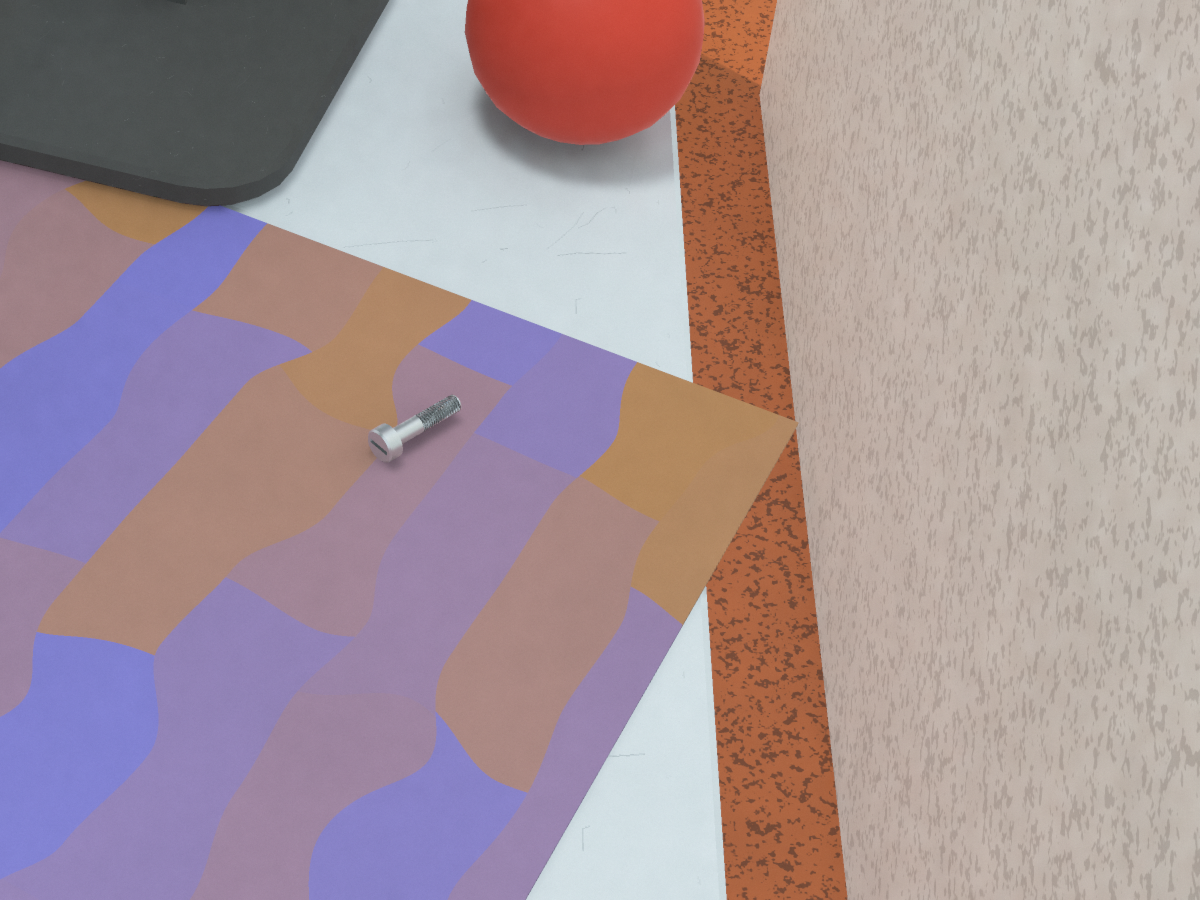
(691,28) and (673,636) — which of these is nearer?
(673,636)

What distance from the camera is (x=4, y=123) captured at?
2.203ft

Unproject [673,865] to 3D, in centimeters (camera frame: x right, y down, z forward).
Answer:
(1.7, 9.3, 52.3)

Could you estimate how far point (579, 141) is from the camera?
69.4 cm

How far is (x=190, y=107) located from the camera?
2.251 ft

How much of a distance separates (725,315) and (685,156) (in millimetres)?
209

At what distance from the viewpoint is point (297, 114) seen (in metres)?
0.689

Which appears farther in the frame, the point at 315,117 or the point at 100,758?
the point at 315,117

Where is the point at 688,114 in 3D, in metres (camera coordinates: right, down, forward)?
(0.079, -0.298, 2.069)

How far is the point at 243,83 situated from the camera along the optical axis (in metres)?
0.697

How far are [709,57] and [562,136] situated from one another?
1473mm

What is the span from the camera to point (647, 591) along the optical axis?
58.1 centimetres

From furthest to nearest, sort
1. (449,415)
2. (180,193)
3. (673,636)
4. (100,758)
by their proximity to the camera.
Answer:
(180,193), (449,415), (673,636), (100,758)

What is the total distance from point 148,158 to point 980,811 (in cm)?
65.1

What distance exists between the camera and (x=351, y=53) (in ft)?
2.358

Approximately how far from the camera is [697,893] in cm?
51.9

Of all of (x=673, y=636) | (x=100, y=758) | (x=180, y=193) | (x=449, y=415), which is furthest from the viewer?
(x=180, y=193)

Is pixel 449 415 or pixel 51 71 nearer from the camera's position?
pixel 449 415

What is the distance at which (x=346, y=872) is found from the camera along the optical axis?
1.679 ft

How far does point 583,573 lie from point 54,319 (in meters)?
0.164

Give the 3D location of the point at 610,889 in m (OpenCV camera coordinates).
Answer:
(0.002, 0.097, 0.517)

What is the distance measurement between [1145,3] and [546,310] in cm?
43.7

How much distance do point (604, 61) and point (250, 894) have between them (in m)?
0.275
